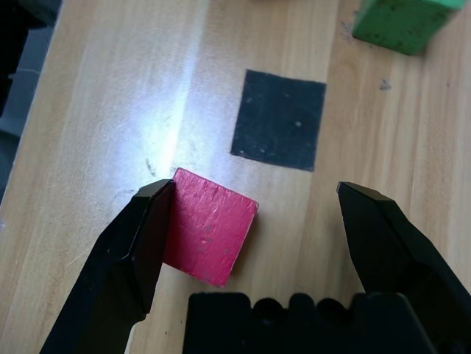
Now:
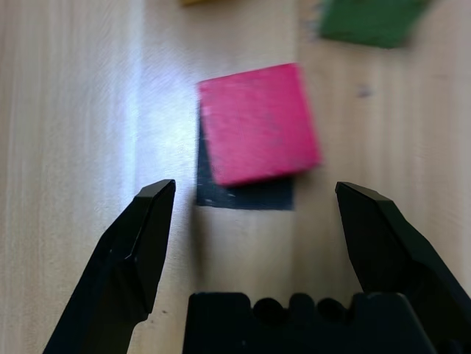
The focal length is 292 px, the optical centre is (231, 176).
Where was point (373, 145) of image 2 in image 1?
[386, 129]
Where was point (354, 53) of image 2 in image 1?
[379, 54]
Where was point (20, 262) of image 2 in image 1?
[72, 179]
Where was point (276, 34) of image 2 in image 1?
[317, 30]
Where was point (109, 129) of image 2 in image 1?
[167, 83]
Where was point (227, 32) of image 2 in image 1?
[277, 21]
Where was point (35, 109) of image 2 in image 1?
[107, 58]
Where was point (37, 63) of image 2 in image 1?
[115, 22]
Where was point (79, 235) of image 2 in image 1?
[126, 165]
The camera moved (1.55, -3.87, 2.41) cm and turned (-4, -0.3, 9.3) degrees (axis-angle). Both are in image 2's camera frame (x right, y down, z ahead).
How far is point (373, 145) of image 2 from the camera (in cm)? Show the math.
Match in image 1: (386, 129)
Lens distortion: small
Without the rotation = (386, 129) rotated by (4, 0.3, -9.3) degrees = (379, 83)
Disparity in y = 83 - 145 = -62 px
Pixels from centre = 83 - 176 = -93 px
Depth = (focal length * move down - pixels from centre * move ahead) / disparity = (292 * (-3.87) - (-93) * 2.41) / (-62) = (-1130.04 - (-224.13)) / (-62) = -905.91 / (-62) = 14.6 cm
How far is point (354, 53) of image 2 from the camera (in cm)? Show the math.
Match in image 1: (379, 54)
Lens distortion: small
Without the rotation = (379, 54) rotated by (4, 0.3, -9.3) degrees = (362, 5)
Disparity in y = 5 - 53 = -48 px
Pixels from centre = 5 - 176 = -171 px
Depth = (focal length * move down - pixels from centre * move ahead) / disparity = (292 * (-3.87) - (-171) * 2.41) / (-48) = (-1130.04 - (-412.11)) / (-48) = -717.93 / (-48) = 15.0 cm
